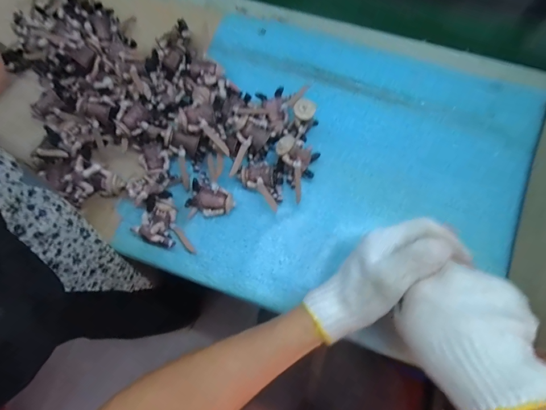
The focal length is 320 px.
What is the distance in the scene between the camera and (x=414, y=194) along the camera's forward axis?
42.5 centimetres

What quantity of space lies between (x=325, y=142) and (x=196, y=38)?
0.850 ft

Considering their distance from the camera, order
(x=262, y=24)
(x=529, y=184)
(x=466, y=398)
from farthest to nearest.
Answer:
1. (x=262, y=24)
2. (x=529, y=184)
3. (x=466, y=398)

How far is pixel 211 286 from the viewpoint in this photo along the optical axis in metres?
0.41

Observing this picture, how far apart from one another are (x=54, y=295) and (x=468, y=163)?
52.7 cm

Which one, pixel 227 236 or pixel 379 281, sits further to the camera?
pixel 227 236

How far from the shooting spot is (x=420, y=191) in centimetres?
42.6

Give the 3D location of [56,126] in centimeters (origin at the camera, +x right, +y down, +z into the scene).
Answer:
(-31.1, -11.3, 45.9)

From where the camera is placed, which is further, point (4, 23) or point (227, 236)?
point (4, 23)

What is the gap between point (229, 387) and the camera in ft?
1.00

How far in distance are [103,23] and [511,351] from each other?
63.7 cm

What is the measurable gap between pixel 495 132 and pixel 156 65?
1.572ft

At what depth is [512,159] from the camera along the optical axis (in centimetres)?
42.5

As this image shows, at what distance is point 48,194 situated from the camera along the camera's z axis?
355mm

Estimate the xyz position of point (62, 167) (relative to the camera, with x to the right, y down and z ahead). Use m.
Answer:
(-0.277, -0.050, 0.422)

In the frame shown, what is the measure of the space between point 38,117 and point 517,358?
600 millimetres

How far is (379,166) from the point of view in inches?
17.23

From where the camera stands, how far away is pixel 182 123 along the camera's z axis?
39.7 cm

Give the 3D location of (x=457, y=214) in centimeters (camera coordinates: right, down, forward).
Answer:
(23.9, 1.3, 41.4)

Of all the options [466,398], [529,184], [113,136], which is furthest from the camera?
[113,136]

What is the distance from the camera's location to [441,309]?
26.0cm

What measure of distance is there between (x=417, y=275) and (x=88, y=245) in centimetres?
36.8

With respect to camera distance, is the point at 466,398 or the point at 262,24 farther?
the point at 262,24
